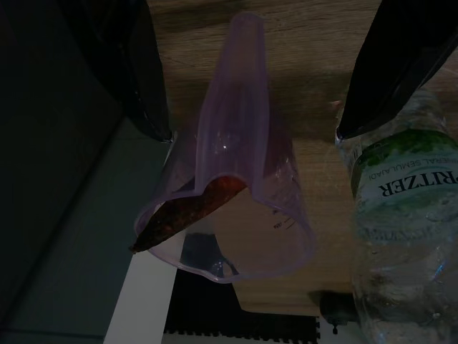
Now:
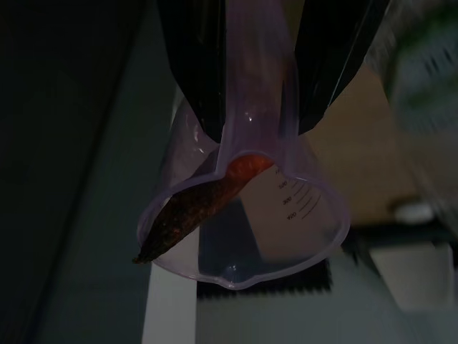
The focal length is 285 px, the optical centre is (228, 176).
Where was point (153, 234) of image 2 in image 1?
on the gripper
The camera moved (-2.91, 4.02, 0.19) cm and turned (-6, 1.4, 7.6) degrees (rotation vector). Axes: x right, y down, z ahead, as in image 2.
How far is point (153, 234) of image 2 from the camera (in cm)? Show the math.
In image 1: it moves with the camera, so can't triangulate
Estimated depth ≈ 9.3 cm
